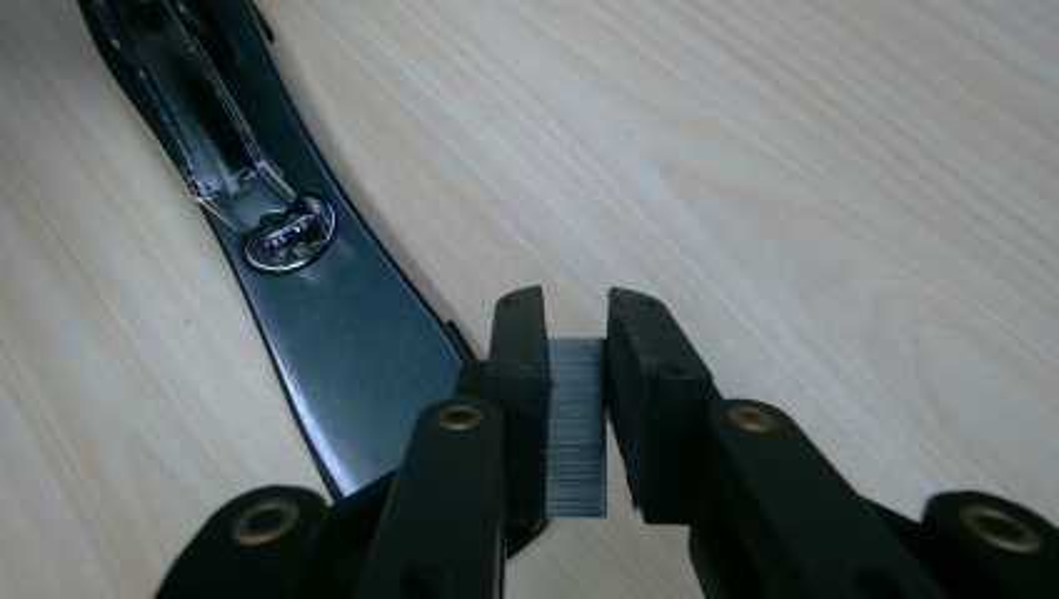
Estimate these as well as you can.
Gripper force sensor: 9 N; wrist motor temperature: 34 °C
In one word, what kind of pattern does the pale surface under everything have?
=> Woodgrain
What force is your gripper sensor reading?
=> My gripper force sensor reads 9 N.
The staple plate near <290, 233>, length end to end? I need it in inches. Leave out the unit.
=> 1.1
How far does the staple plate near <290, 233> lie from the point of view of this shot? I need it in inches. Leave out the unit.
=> 6.1
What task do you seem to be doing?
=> Loading staples into a stapler
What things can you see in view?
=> I can see a black stapler, a strip of staples and my black gripper fingers over a light wood-grain surface.
